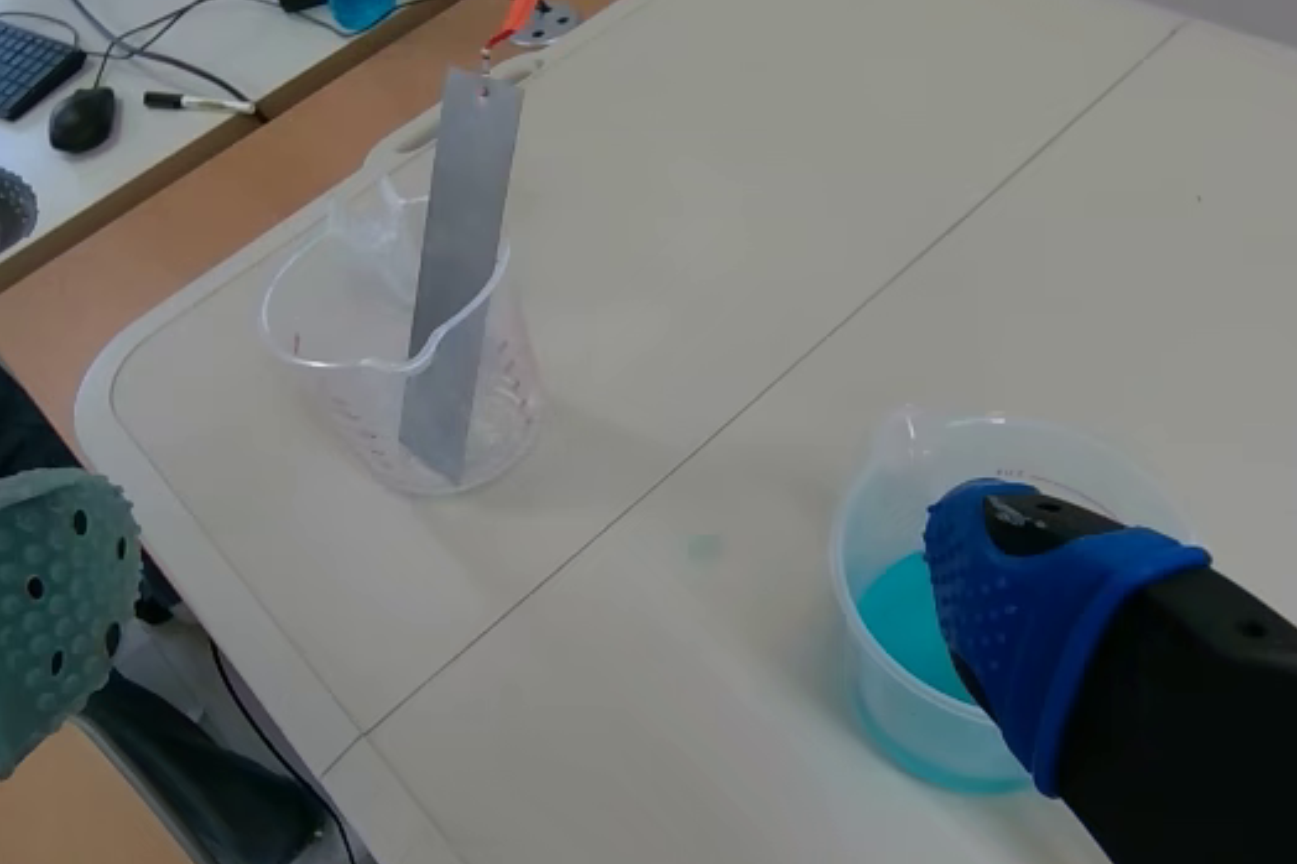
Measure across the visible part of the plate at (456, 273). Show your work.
Real size ≈ 14.1 cm
Edges: (432, 467), (484, 74)
Size in pixels = √((484 − 432)² + (467 − 74)²) = 396 px
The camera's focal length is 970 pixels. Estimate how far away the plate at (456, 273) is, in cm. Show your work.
Depth = focal length × real size / size in pixels = 970 × 14.1 / 396 = 34.5 cm
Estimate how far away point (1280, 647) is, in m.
0.076
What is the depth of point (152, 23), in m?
1.093
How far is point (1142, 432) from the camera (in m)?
0.367
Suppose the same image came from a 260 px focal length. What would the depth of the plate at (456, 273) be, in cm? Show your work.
Depth = focal length × real size / size in pixels = 260 × 14.1 / 396 = 9.3 cm
